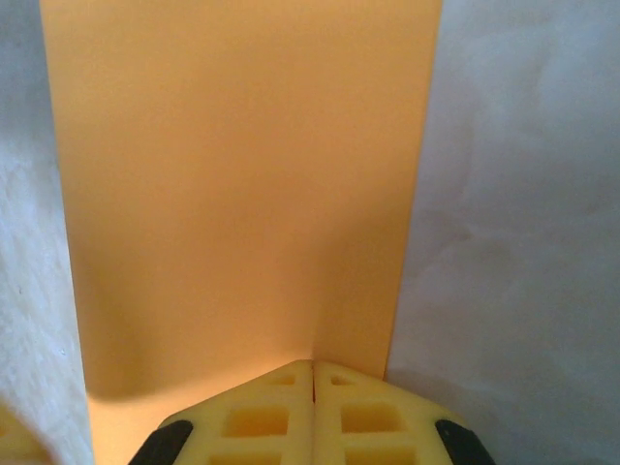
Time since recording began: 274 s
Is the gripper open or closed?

Closed, or very nearly.

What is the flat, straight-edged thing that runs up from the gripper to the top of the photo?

It looks like a sheet or strip of orange paper or card.

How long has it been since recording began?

274 s

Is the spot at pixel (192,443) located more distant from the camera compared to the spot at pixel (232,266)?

no

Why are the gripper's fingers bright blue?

They aren't blue; they're yellow.

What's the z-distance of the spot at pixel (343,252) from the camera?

8.1cm

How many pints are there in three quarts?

6 pints

